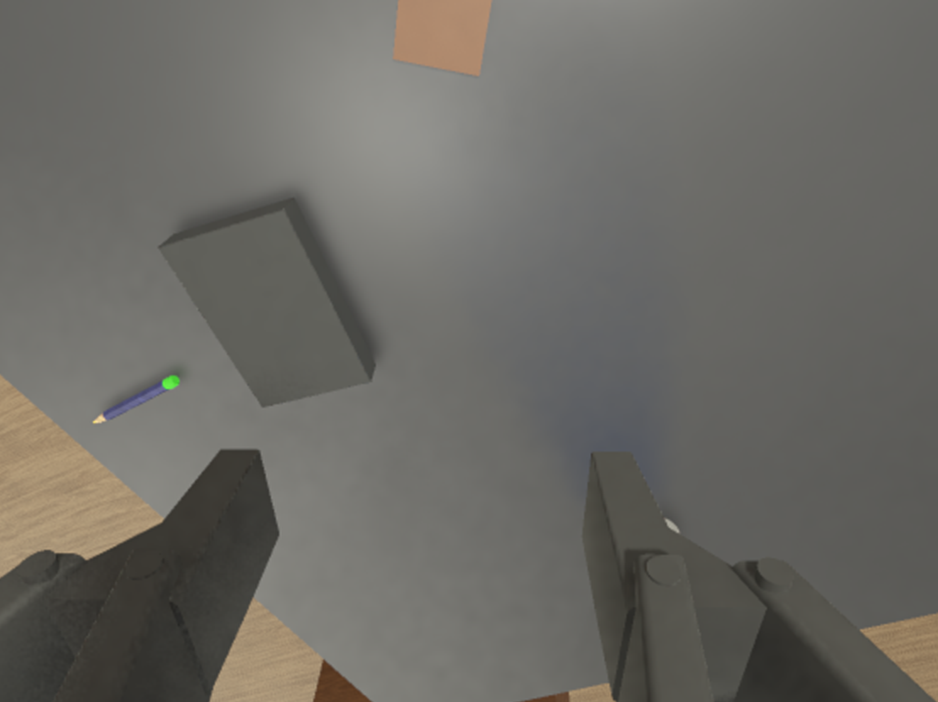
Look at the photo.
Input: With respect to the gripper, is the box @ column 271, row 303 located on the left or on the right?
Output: left
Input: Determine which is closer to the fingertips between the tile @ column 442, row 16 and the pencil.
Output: the tile
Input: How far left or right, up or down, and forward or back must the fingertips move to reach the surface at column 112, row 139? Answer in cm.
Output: left by 22.6 cm, up by 1.8 cm, forward by 28.8 cm
